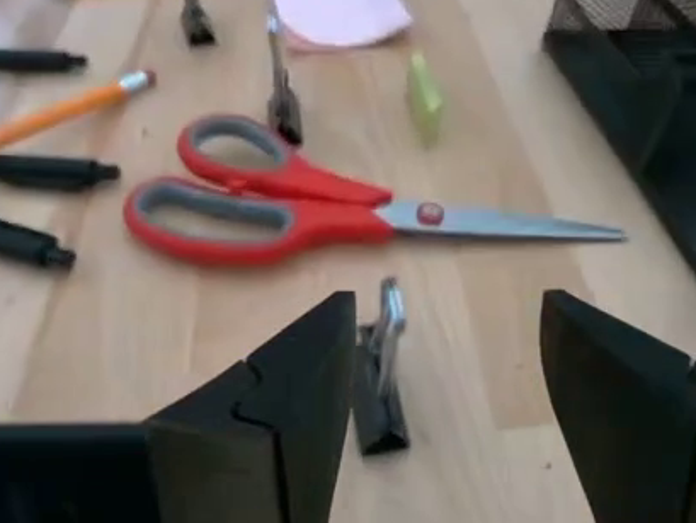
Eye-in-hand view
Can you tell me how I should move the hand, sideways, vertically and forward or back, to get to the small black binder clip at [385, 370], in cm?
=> 1.2 to the left / 4.5 down / 4.3 forward
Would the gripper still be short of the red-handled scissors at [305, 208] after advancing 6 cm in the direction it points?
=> Yes
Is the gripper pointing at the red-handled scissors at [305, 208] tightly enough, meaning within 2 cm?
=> No
